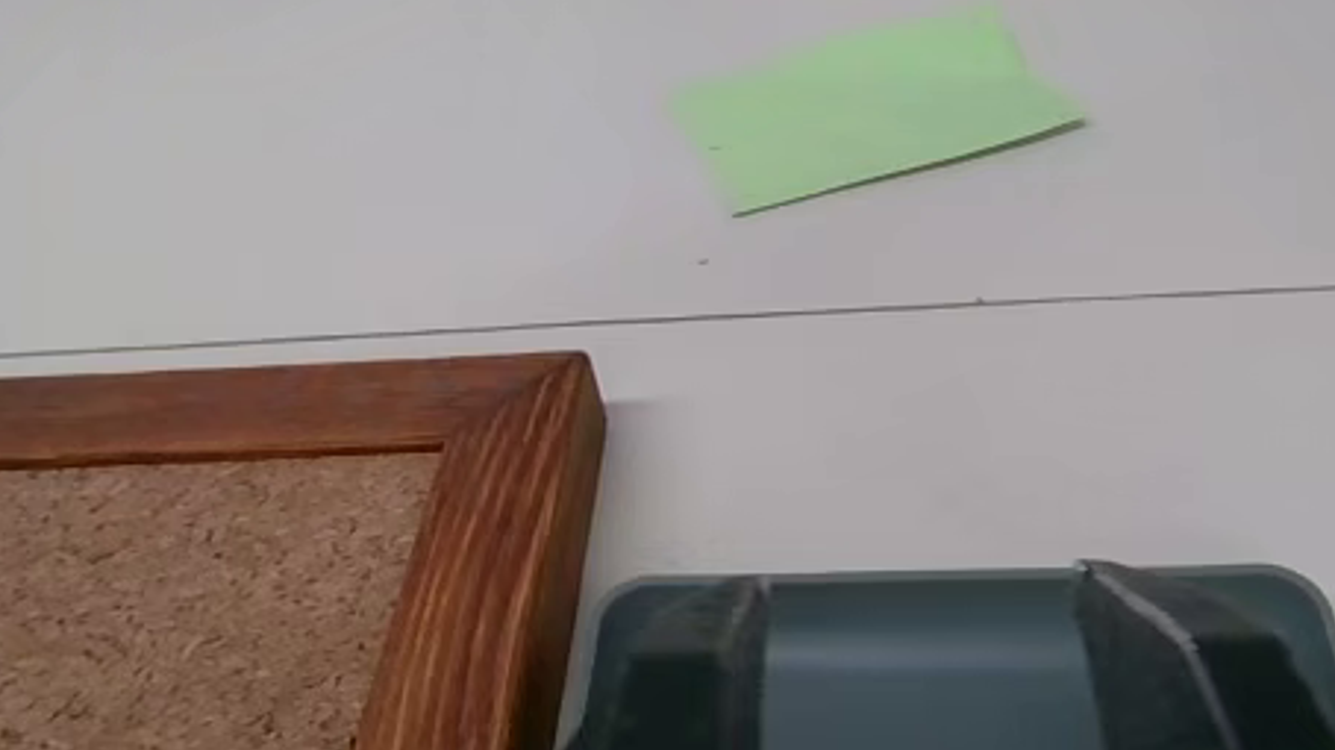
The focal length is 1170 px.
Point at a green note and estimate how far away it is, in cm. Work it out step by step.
Pixel: (863, 107)
Edge pixels: (701, 148), (1024, 67)
Size in the image = sqrt((1024 - 701)**2 + (148 - 67)**2) = 333 px
True size ~ 7.7 cm
Distance from the camera = focal length * true size / size in the image = 1170 * 7.7 / 333 = 27.1 cm
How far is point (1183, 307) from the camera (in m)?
0.205
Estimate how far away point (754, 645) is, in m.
0.085
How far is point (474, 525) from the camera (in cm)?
15.7
